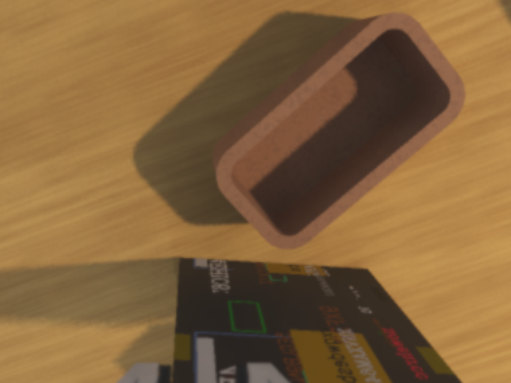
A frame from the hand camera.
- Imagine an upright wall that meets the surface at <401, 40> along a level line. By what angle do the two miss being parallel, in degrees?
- 0°.
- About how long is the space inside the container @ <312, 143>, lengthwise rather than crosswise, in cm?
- 6.2cm.
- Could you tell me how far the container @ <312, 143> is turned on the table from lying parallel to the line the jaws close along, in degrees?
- 42°.
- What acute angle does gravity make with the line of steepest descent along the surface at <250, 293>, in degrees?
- 0°.
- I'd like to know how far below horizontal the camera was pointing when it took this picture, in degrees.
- 75°.
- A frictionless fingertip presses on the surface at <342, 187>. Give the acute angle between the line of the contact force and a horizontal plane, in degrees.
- 1°.
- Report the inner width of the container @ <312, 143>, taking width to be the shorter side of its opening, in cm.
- 2.8cm.
